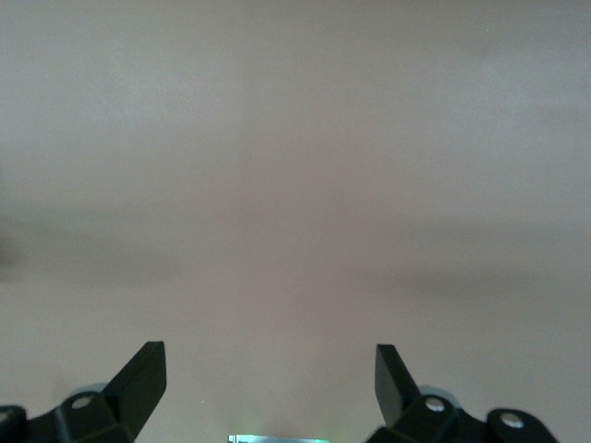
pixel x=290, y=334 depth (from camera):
62.8 centimeters
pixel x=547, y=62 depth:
51.9 centimeters
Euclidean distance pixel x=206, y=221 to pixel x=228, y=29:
29.5 centimeters
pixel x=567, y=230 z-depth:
57.1 centimeters
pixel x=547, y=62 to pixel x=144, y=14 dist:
59.7 centimeters
